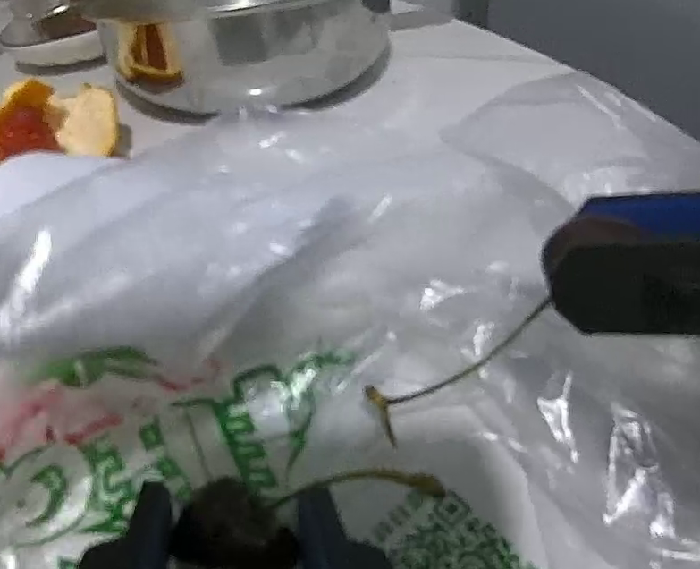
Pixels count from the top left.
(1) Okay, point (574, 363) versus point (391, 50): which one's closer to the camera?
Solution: Point (574, 363) is in front.
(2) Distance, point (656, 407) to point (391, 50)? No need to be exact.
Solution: Best guess: 26 cm.
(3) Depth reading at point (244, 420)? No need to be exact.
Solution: Approximately 14 cm.
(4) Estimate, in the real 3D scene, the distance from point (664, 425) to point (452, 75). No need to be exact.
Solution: About 23 cm.
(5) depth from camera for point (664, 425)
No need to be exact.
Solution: About 14 cm.
